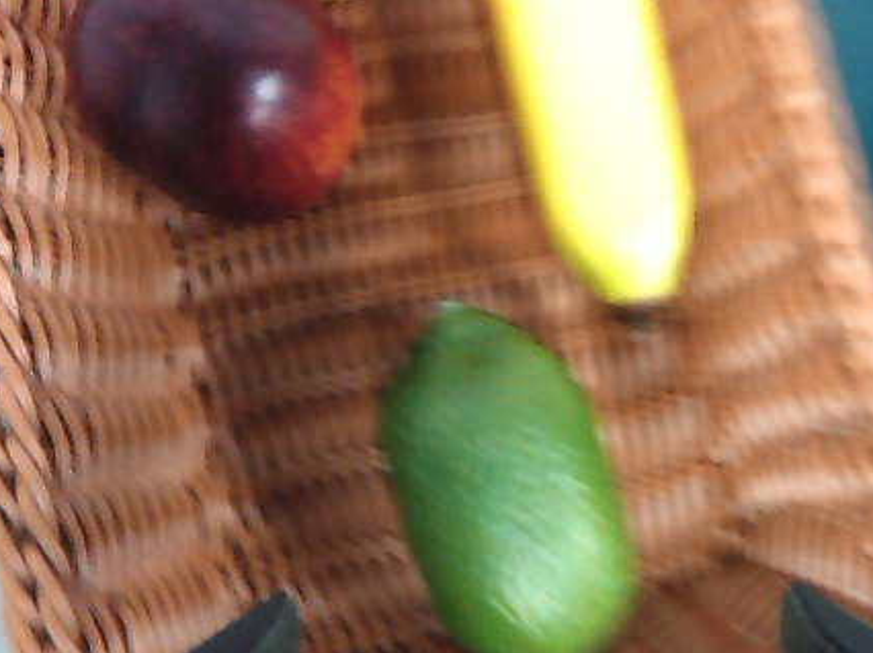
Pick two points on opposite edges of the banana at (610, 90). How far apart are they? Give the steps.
Actual size ≈ 4.1 cm
Edges: (518, 111), (670, 78)
Size in the image = √((670 - 518)² + (111 - 78)²) = 156 px
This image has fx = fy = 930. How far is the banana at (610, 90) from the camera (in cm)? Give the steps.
Distance from the camera = focal length · actual size / size in the image = 930 · 4.1 / 156 = 24.4 cm
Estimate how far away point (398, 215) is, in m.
0.258
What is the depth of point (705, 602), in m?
0.241
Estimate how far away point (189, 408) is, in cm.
23.6
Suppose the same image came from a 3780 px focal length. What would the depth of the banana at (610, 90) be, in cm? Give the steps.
Distance from the camera = focal length · actual size / size in the image = 3780 · 4.1 / 156 = 99.3 cm
